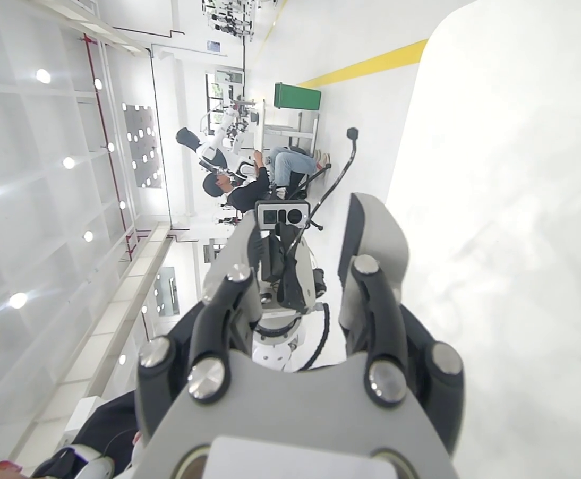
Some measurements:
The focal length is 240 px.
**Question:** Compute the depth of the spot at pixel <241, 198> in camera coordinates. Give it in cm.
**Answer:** around 212.0 cm

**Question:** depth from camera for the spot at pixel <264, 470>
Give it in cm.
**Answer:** around 5.0 cm

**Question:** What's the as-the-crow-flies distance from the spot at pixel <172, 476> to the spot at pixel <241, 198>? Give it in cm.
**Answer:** around 215.1 cm

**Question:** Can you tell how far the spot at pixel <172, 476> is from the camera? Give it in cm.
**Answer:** around 5.3 cm

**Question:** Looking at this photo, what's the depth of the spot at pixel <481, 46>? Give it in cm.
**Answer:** around 24.8 cm

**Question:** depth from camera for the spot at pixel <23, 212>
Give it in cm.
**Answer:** around 397.5 cm

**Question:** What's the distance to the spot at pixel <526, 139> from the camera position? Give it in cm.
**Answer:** around 22.0 cm

